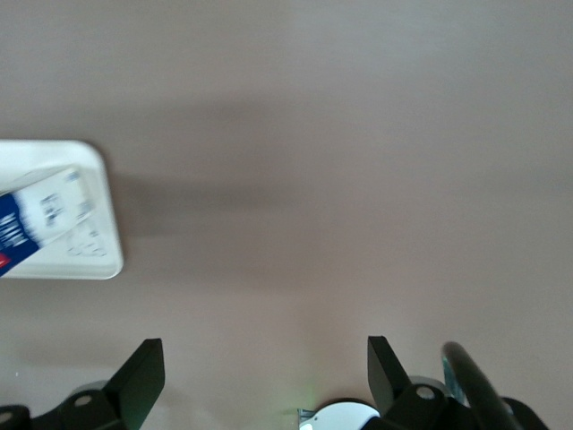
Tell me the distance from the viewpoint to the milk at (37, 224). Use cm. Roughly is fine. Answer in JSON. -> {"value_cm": 41}
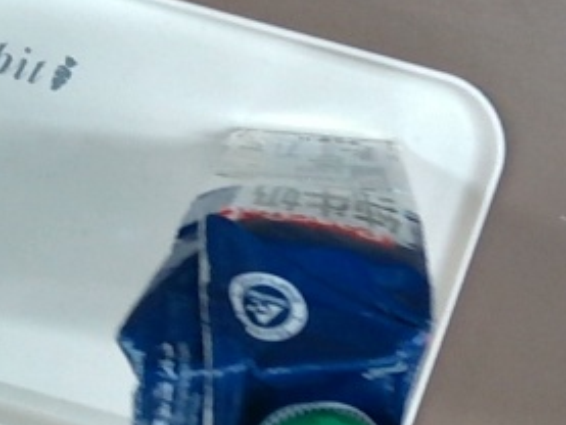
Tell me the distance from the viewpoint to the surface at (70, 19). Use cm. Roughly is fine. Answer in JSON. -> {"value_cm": 34}
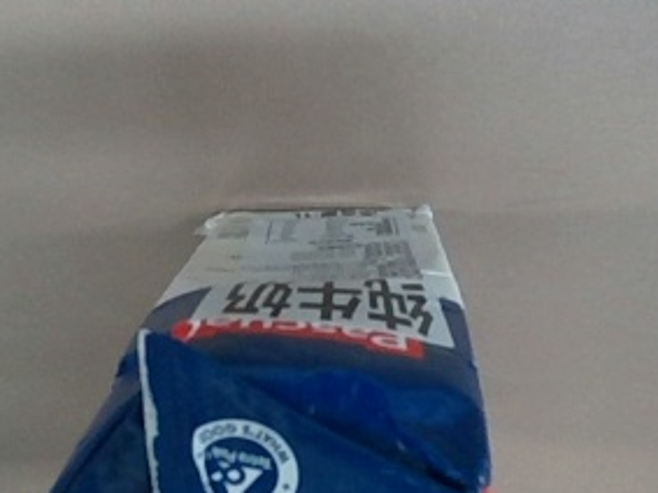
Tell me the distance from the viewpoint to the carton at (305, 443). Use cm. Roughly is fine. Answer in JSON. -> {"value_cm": 14}
